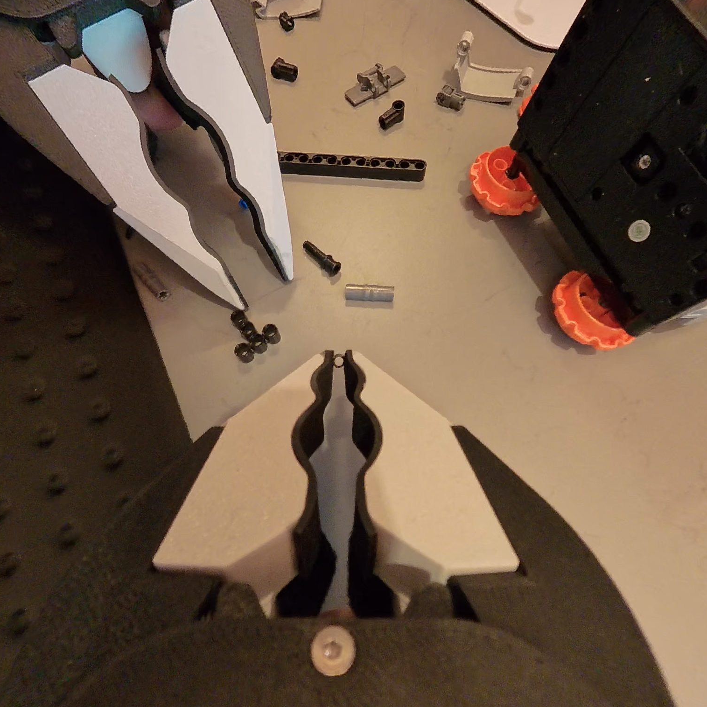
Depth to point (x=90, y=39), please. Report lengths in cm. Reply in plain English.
The distance from the camera to point (x=90, y=39) is 14.6 cm.
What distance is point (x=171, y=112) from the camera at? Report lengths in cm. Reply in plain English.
Relative to the camera, point (x=171, y=112) sits at a depth of 18.8 cm.
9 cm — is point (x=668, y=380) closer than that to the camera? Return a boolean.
False
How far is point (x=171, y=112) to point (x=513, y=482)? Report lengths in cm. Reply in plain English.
The distance separating point (x=171, y=112) and point (x=513, y=482) is roughly 21.5 cm.
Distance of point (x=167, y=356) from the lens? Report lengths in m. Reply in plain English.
In camera coordinates, point (x=167, y=356) has a depth of 0.185 m.
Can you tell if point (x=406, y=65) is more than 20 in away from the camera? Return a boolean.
False
